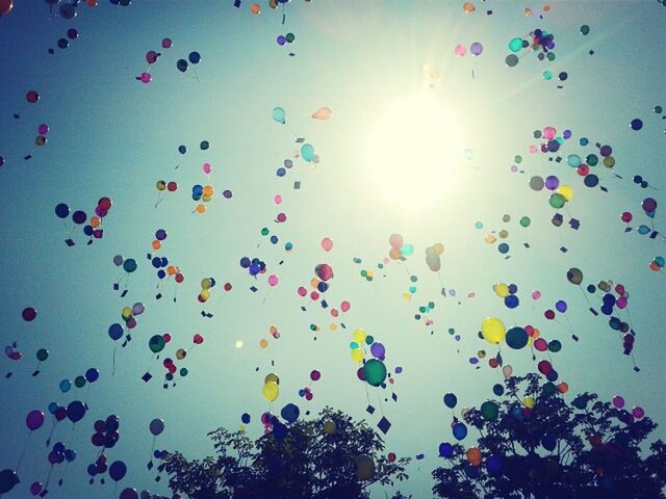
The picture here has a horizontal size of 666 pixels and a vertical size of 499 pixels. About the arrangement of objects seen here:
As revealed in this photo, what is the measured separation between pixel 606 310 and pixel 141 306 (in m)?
9.55

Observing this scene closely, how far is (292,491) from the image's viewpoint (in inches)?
348

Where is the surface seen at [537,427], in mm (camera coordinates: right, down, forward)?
(6346, 5538, 11055)

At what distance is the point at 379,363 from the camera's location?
5.83m

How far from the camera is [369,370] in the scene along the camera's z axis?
19.1 ft

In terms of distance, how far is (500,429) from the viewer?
11.3 meters

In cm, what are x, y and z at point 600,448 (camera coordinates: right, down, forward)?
(777, 578, 1034)

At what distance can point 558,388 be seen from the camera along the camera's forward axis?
873 centimetres

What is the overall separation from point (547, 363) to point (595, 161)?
4.28 metres

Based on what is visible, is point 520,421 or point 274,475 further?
point 520,421

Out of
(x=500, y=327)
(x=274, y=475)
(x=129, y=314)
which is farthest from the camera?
(x=274, y=475)

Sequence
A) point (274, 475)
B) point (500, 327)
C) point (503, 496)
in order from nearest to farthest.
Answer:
1. point (500, 327)
2. point (274, 475)
3. point (503, 496)

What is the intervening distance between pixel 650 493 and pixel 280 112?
588 inches

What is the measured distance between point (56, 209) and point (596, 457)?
51.9 ft

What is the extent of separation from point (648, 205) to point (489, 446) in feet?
27.4

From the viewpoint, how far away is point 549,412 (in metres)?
11.2

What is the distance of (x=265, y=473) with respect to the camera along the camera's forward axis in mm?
9477

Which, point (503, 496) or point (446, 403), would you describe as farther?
point (503, 496)

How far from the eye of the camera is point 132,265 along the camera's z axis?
757 centimetres

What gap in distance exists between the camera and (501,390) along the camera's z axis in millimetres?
8984

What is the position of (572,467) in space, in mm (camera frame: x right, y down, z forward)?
(7354, 6684, 10922)

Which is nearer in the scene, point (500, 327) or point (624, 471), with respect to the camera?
point (500, 327)

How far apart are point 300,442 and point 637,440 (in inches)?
432
